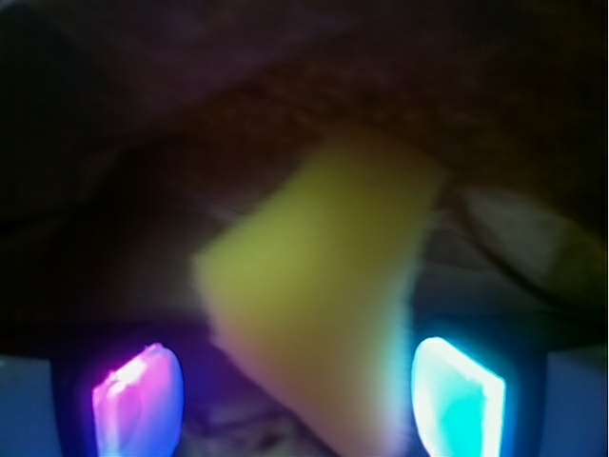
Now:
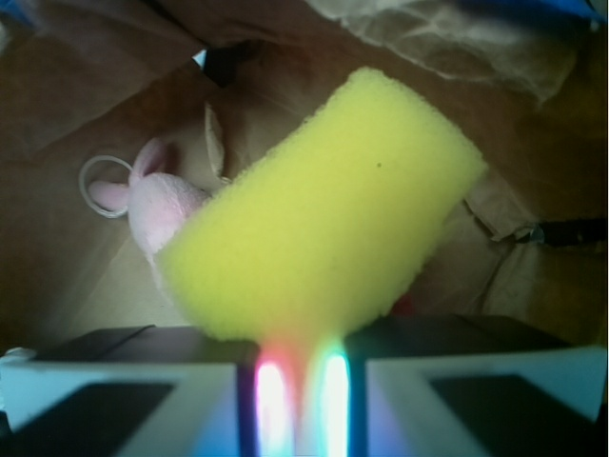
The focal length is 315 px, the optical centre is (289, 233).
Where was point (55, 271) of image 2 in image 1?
out of view
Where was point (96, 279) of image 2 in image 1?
out of view
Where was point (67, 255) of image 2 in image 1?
out of view
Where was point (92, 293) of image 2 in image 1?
out of view
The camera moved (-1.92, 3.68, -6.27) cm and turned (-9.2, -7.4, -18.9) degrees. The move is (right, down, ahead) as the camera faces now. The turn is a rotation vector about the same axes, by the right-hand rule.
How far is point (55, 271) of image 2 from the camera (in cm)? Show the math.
Same point in image 1: out of view, so can't triangulate
Estimated depth ~ 14.4 cm
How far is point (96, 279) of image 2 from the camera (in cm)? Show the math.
Same point in image 1: out of view, so can't triangulate
Estimated depth ~ 15.0 cm
